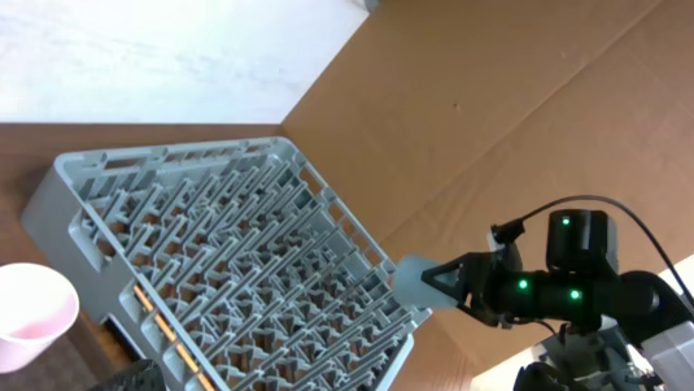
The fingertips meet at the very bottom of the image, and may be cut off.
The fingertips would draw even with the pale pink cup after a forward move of 0.25 m.
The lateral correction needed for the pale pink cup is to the left.
